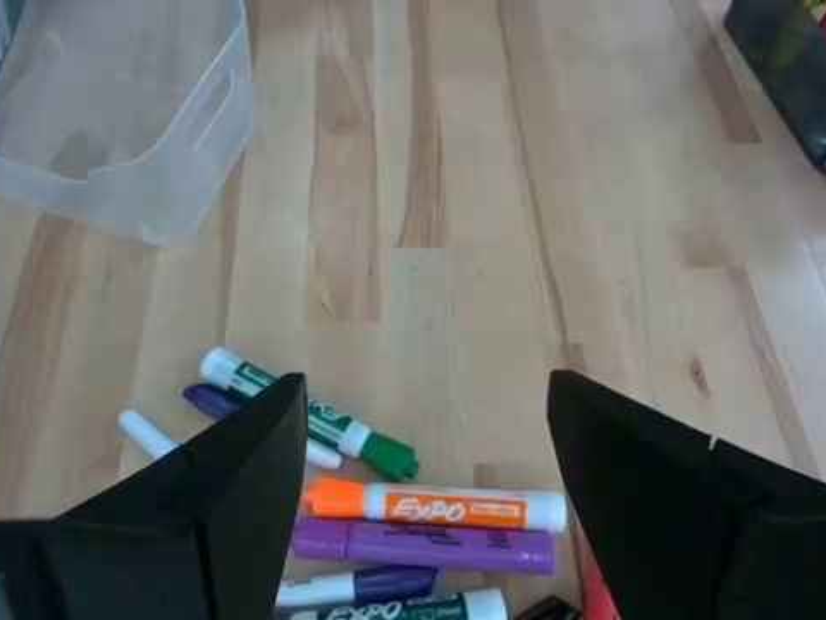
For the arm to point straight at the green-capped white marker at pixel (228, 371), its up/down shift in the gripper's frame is 0.075 m down.
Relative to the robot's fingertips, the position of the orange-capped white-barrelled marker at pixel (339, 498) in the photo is lower.
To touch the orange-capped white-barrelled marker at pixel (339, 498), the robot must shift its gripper 0.032 m left, 0.118 m down and 0.114 m forward.
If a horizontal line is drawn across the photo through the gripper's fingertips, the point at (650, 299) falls above it.
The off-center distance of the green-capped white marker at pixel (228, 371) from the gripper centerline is 0.091 m left.
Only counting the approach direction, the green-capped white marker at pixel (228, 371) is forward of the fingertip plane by 0.159 m.
